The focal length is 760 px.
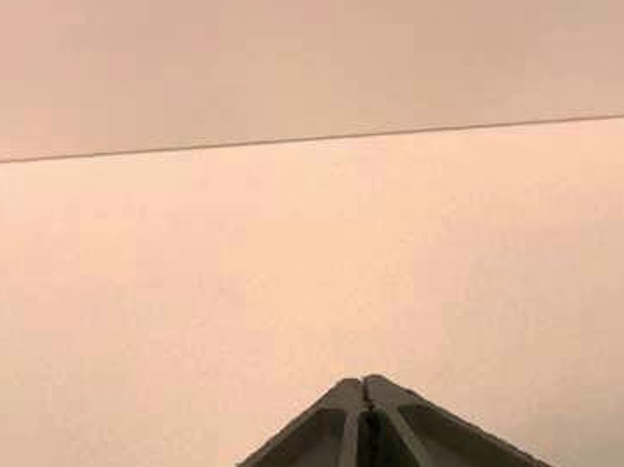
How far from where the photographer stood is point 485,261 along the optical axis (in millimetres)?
604

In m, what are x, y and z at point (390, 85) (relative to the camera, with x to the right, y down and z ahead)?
(0.070, -0.132, 0.687)

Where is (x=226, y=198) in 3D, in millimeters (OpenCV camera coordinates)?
(-73, -29, 654)

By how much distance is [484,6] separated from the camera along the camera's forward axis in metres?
0.64

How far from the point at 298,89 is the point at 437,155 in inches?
5.46

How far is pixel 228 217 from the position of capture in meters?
0.64

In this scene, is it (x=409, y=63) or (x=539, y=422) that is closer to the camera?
(x=539, y=422)

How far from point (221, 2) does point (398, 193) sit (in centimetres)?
21.5

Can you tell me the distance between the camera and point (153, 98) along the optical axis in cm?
67.3

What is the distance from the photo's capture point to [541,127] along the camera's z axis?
715 millimetres

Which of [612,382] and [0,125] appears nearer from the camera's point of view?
[612,382]

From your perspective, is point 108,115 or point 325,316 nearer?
point 325,316

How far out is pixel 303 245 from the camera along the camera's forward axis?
0.62m

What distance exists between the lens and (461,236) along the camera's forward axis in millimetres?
623

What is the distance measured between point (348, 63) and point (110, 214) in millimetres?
244

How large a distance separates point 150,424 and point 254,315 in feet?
0.38

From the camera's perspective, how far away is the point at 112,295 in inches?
22.96

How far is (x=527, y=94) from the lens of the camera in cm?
70.9

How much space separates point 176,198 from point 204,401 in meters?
0.20

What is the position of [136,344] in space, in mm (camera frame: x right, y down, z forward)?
(-129, 82, 552)

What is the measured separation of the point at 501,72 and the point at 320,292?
0.896 feet
